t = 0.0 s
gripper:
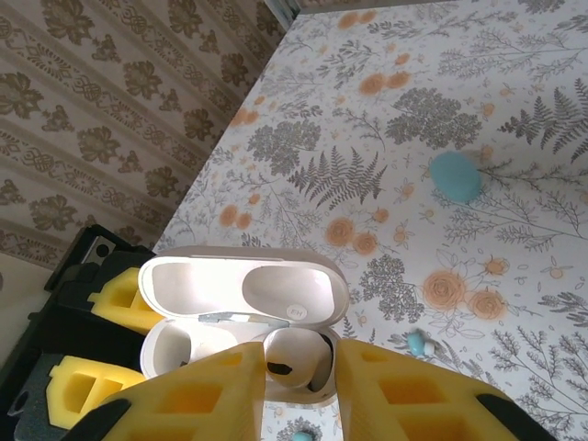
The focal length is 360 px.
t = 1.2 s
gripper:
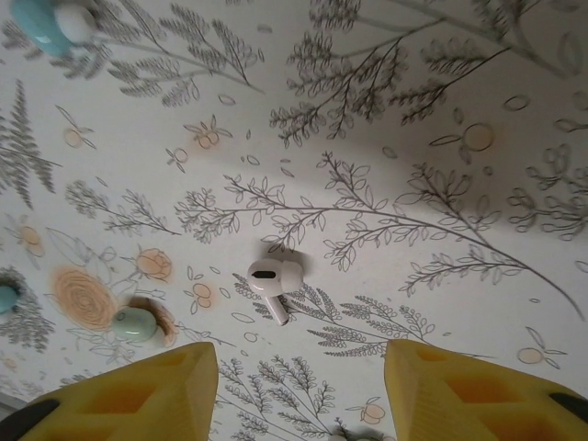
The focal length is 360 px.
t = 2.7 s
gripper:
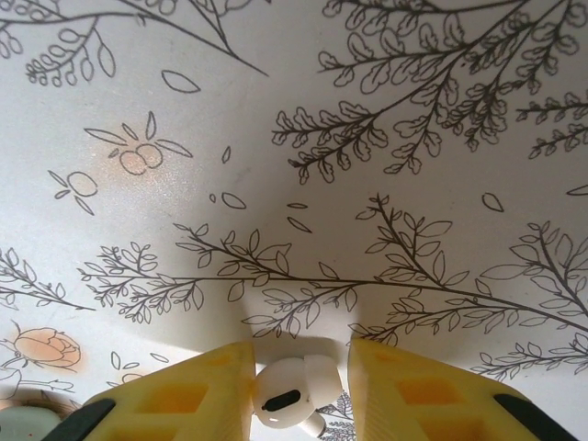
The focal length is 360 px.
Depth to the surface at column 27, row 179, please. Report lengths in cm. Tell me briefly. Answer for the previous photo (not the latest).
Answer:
Its depth is about 16.9 centimetres.
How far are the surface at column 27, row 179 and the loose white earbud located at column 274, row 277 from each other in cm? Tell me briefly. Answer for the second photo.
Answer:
I'd say 13.0 centimetres.
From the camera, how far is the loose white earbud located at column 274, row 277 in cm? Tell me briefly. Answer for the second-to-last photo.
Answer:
Roughly 14.0 centimetres from the viewpoint.
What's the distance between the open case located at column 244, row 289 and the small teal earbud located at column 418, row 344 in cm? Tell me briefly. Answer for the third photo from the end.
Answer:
About 29.7 centimetres.
